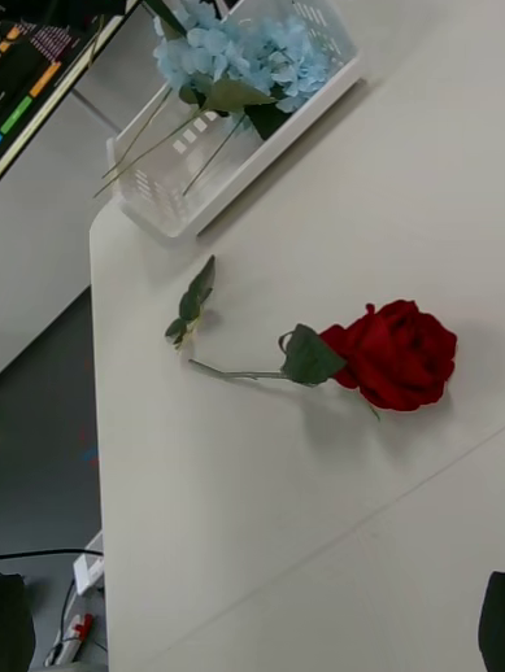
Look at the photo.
Along the camera's viewing axis, the red flower located at (396, 354) is 33.6 centimetres out.
Out of the spot at (466, 265) and the spot at (210, 174), the one further from the camera is the spot at (210, 174).
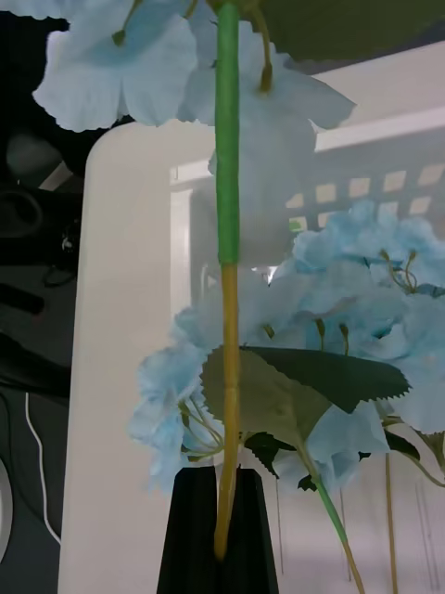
Along the camera's viewing axis, the spot at (325, 482) is 19.7 centimetres out.
Out of the spot at (77, 462) and the spot at (147, 145), the one further from the camera is the spot at (147, 145).
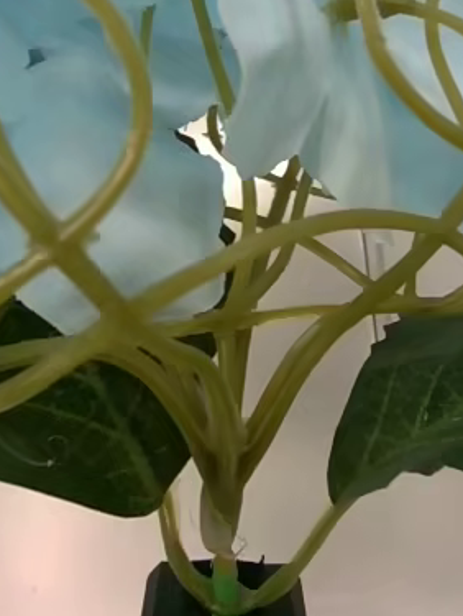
Along the camera's viewing axis, the spot at (96, 574) is 19.2 centimetres out.
Out of the spot at (426, 488) and the spot at (10, 503), the one further from the camera is the spot at (10, 503).
